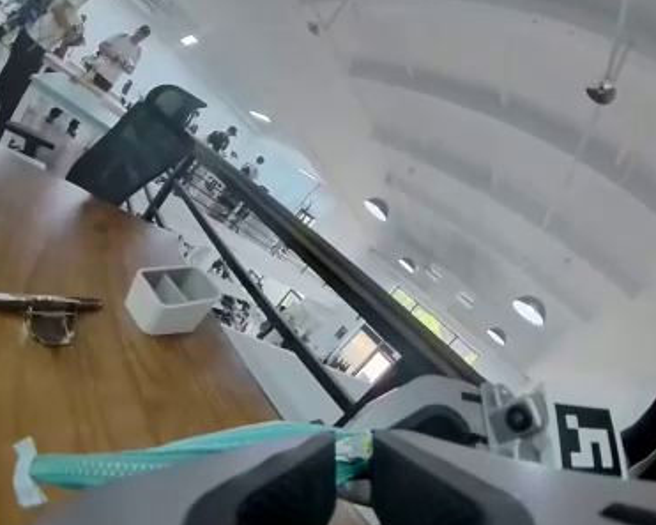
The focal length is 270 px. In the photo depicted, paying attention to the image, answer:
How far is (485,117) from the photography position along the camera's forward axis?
9.490ft

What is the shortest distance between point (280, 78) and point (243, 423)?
471.3 centimetres

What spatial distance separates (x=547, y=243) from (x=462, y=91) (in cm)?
256.8

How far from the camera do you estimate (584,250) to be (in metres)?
2.84

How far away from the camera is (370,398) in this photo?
1.602 ft

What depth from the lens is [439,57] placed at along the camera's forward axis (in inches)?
108.91

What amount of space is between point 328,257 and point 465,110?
142.18 inches

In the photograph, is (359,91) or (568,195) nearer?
(568,195)

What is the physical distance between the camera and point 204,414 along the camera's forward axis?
305 mm

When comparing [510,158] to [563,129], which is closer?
[563,129]

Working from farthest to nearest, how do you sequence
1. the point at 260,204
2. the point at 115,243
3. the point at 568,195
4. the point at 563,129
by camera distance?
the point at 568,195
the point at 563,129
the point at 260,204
the point at 115,243

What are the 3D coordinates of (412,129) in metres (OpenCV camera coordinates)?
(1.410, -2.312, 4.282)

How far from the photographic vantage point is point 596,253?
8.770 feet

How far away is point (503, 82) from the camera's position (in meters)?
2.38

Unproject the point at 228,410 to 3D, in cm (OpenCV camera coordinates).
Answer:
(-15.0, 21.4, 34.4)

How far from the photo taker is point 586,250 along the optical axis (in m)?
2.83

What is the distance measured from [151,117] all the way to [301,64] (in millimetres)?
3762

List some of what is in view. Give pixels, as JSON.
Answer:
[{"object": "zip", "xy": [174, 456]}]
